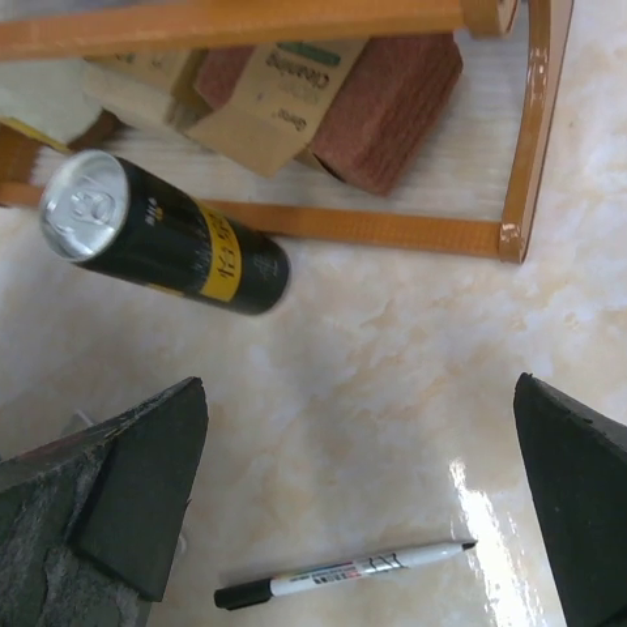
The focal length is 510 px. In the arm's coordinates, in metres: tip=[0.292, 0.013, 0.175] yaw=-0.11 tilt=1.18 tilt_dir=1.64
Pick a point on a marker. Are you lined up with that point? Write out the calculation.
Marker: at (254, 593)
Going straight down, the gripper lands at: (474, 422)
Gap right in the picture ≈ -0.139 m
Gap up in the picture ≈ -0.101 m
Picture right, in the arm's axes = (cos(yaw), sin(yaw)) = (cos(-0.11), sin(-0.11)) = (0.994, -0.110)
Picture up, in the arm's axes = (-sin(yaw), cos(yaw)) = (0.110, 0.994)
Move = gap right × picture right + gap up × picture up = -0.139 × (0.994, -0.110) + (-0.101) × (0.110, 0.994) = (-0.149, -0.085) m
Goal = tip + move = (0.292, 0.013) + (-0.149, -0.085) = (0.143, -0.072) m
Distance to move = √((-0.149)² + (-0.085)²) = 0.172 m
Lined up (within 0.02 m)? 0.172 ≥ 0.02, so no
